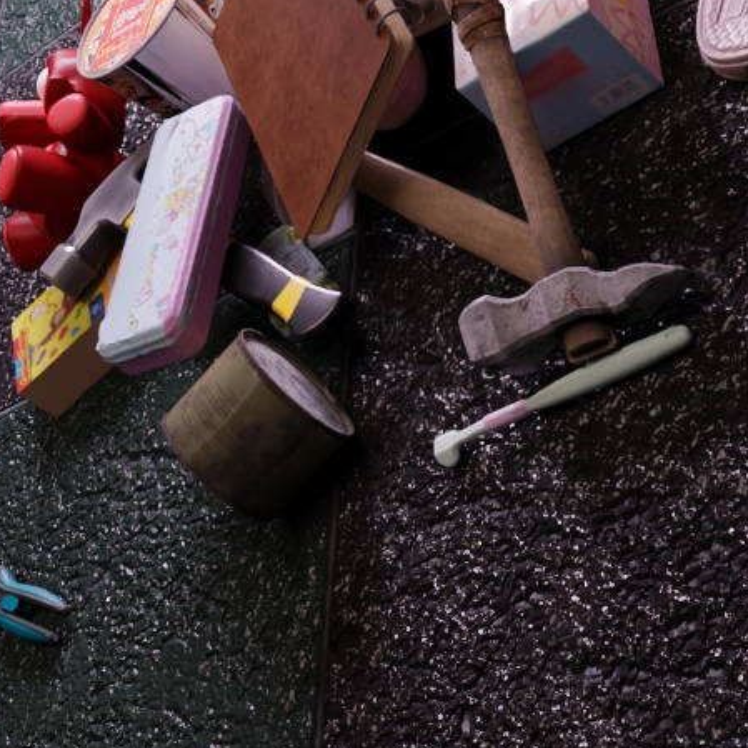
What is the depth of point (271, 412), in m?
0.865
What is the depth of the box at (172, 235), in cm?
102.4
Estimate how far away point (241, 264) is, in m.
1.025
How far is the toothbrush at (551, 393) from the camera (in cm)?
79.1
